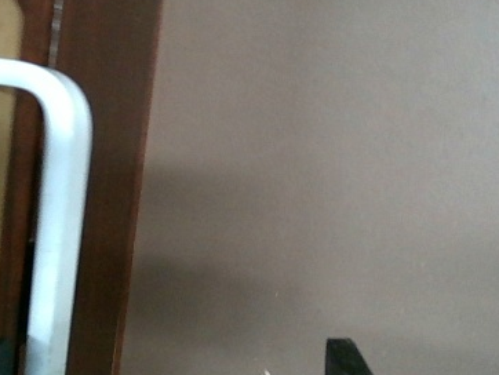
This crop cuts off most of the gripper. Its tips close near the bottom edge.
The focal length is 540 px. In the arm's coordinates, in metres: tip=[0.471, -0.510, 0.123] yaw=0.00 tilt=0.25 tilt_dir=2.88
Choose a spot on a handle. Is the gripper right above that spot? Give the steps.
Handle: at (61, 97)
Where the gripper would land: (241, 271)
Gap right in the picture ≈ -0.020 m
Gap up in the picture ≈ 0.080 m
Picture right, in the arm's axes = (cos(yaw), sin(yaw)) = (cos(0.00), sin(0.00)) = (1.000, 0.000)
Picture up, in the arm's axes = (-sin(yaw), cos(yaw)) = (0.000, 1.000)
Move = gap right × picture right + gap up × picture up = -0.020 × (1.000, 0.000) + 0.080 × (0.000, 1.000) = (-0.020, 0.080) m
Goal = tip + move = (0.471, -0.510) + (-0.020, 0.080) = (0.451, -0.430) m
Distance to move = √((-0.020)² + 0.080²) = 0.082 m
Lined up (within 0.02 m)? 0.082 ≥ 0.02, so no
